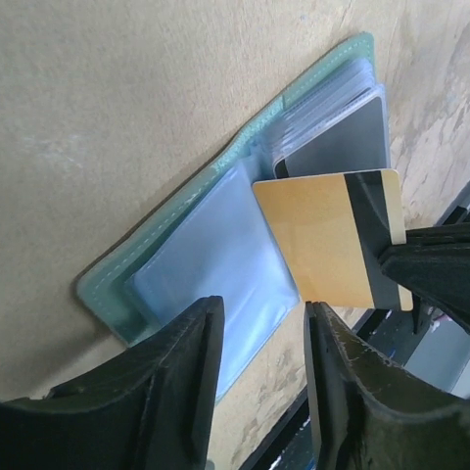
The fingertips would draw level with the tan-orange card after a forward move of 3.5 centimeters.
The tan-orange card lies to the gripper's right.
